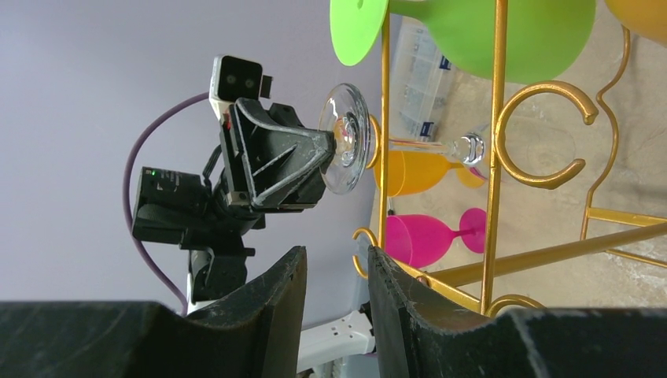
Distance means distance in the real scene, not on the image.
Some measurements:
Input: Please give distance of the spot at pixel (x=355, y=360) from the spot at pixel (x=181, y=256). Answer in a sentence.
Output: The distance separating the spot at pixel (x=355, y=360) and the spot at pixel (x=181, y=256) is roughly 599 mm.
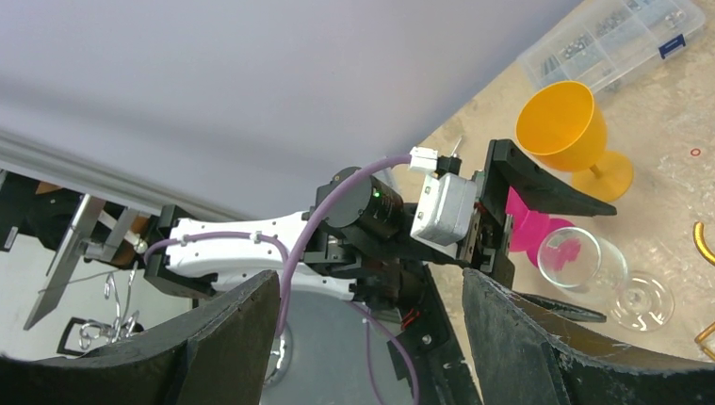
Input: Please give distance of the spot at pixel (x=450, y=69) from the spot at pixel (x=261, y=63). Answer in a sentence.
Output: The distance separating the spot at pixel (x=450, y=69) and the spot at pixel (x=261, y=63) is roughly 322 mm.
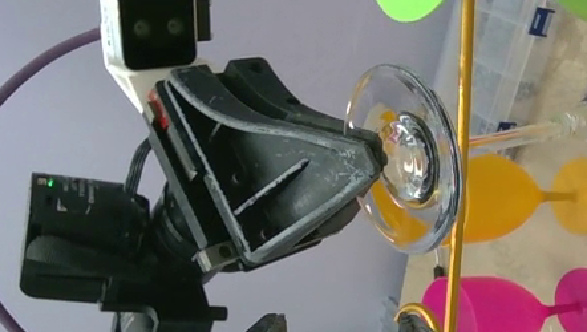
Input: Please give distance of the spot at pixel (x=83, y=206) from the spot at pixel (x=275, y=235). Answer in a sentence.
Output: The distance separating the spot at pixel (x=83, y=206) and the spot at pixel (x=275, y=235) is roughly 122 mm.
